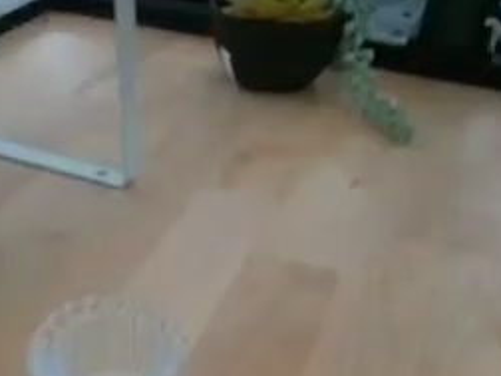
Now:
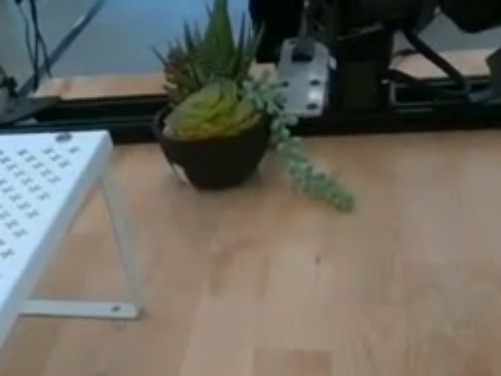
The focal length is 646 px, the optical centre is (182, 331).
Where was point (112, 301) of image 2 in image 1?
[99, 165]
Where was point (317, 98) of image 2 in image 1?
[405, 25]
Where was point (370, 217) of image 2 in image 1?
[428, 159]
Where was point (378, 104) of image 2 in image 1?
[473, 46]
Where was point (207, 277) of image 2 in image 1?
[221, 169]
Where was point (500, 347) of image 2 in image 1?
out of view
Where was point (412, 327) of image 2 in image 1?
[447, 273]
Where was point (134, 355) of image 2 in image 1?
[106, 221]
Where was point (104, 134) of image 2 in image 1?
out of view
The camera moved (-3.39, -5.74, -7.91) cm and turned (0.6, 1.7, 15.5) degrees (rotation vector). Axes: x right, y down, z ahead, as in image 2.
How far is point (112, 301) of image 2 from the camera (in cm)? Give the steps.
Same point in image 1: (99, 165)
Lens distortion: small
Without the rotation = (99, 165) rotated by (-0.6, -1.7, -15.5) degrees = (39, 202)
Shift in y = 202 − 301 = -99 px
Pixels from centre = 202 − 331 = -129 px
Depth = (focal length × move down − pixels from centre × move ahead) ÷ shift = (646 × (-5.74) − (-129) × (-7.91)) ÷ (-99) = (-3708.04 − 1020.39) ÷ (-99) = -4728.43 ÷ (-99) = 47.8 cm
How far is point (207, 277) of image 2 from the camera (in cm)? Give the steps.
Same point in image 1: (221, 169)
Lens distortion: small
Without the rotation = (221, 169) rotated by (-0.6, -1.7, -15.5) degrees = (158, 174)
Shift in y = 174 − 277 = -103 px
Pixels from centre = 174 − 331 = -157 px
Depth = (focal length × move down − pixels from centre × move ahead) ÷ shift = (646 × (-5.74) − (-157) × (-7.91)) ÷ (-103) = (-3708.04 − 1241.87) ÷ (-103) = -4949.91 ÷ (-103) = 48.1 cm
